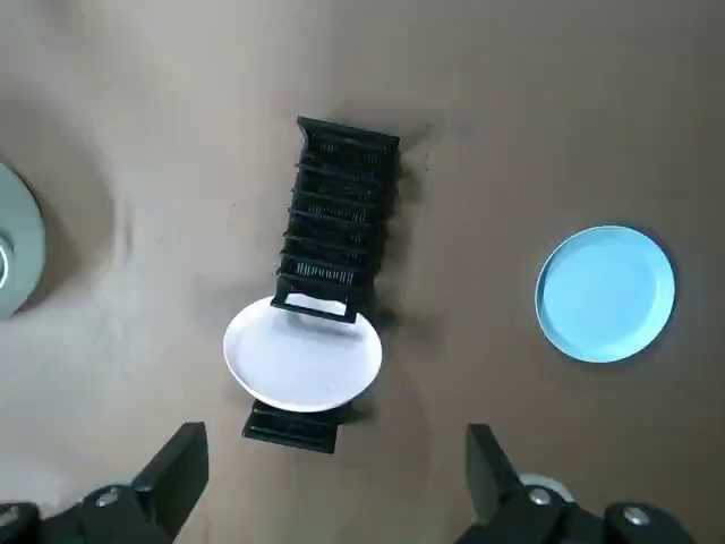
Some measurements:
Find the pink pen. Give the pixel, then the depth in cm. Not found.
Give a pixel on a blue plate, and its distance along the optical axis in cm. 603,292, 59.1 cm
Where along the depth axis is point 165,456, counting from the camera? About 11.6 cm.
